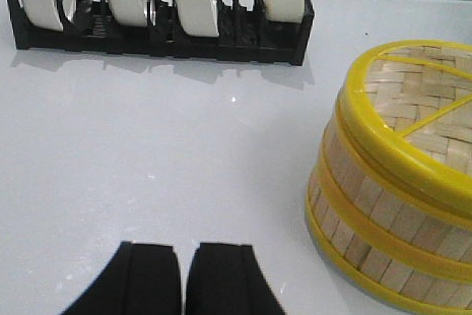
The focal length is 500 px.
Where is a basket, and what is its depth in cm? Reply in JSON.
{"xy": [408, 199], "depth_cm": 36.5}
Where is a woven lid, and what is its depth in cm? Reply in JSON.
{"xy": [423, 104], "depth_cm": 38.7}
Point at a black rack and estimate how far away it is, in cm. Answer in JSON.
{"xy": [250, 38], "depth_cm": 70.1}
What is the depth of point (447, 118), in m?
0.37
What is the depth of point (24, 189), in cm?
51.1
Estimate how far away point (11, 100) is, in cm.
61.5
